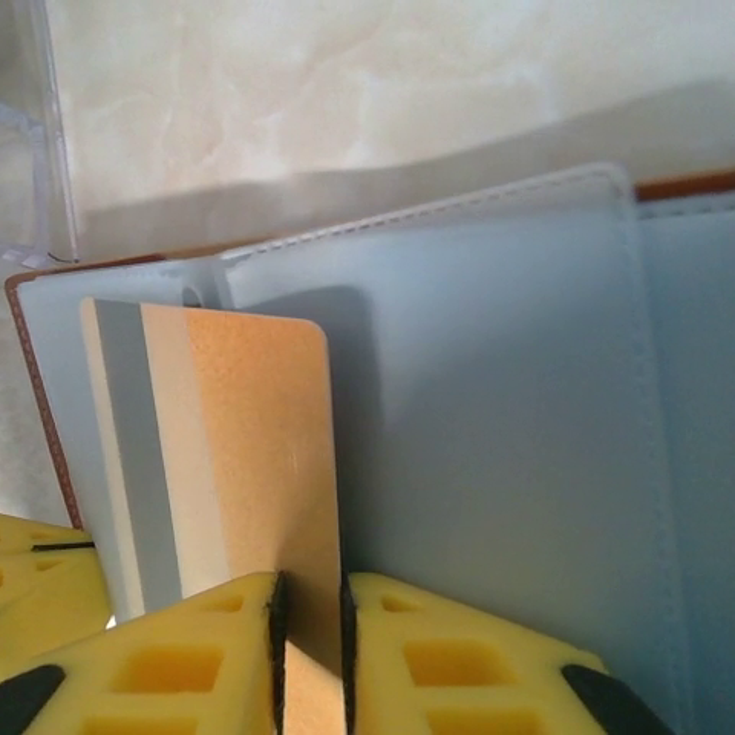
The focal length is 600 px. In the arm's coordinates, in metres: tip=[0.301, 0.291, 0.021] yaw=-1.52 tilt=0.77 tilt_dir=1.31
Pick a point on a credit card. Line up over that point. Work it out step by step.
Credit card: at (224, 443)
Going straight down, the gripper lands at: (316, 601)
Error right in the picture: about -0.015 m
Error up in the picture: about 0.024 m
Picture right, in the arm's axes = (cos(yaw), sin(yaw)) = (cos(-1.52), sin(-1.52)) = (0.051, -0.999)
Picture up, in the arm's axes = (-sin(yaw), cos(yaw)) = (0.999, 0.051)
Move = error right * picture right + error up * picture up = -0.015 * (0.051, -0.999) + 0.024 * (0.999, 0.051) = (0.023, 0.016) m
New position = tip + move = (0.301, 0.291) + (0.023, 0.016) = (0.324, 0.307) m
Length of the move = sqrt(0.023^2 + 0.016^2) = 0.028 m
Already lined up (within 0.02 m)? 0.028 >= 0.02, so no
